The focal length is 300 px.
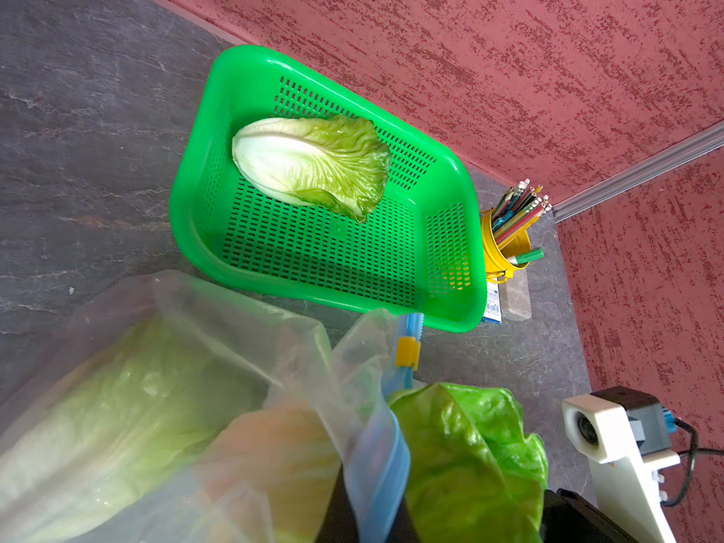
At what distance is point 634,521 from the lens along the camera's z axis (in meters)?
0.186

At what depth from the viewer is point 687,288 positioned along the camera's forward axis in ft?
1.983

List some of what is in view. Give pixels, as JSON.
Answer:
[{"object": "zipper bag", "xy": [217, 320]}]

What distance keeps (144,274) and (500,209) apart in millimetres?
433

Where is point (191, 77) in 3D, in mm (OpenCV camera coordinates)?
(-219, -234, 397)

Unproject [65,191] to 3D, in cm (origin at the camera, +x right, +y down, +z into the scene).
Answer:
(-28.3, -7.2, 29.7)

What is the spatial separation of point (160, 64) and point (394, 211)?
360 mm

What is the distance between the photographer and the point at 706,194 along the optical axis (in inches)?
23.82

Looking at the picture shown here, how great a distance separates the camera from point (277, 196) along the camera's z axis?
384mm

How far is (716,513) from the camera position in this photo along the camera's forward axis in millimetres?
524

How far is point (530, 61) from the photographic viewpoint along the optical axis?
483 millimetres

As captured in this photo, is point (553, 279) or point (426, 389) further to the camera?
point (553, 279)

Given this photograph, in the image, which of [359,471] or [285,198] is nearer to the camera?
[359,471]

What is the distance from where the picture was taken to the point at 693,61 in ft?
1.564

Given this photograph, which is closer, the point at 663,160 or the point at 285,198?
the point at 285,198

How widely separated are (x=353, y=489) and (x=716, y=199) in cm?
89.6

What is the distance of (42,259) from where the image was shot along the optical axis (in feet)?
0.899

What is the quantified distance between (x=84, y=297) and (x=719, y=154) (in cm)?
104.9
